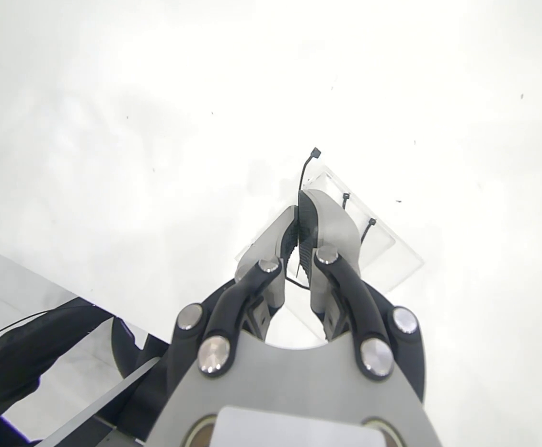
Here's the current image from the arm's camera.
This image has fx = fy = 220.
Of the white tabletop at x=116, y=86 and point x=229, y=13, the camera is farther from the white tabletop at x=116, y=86.
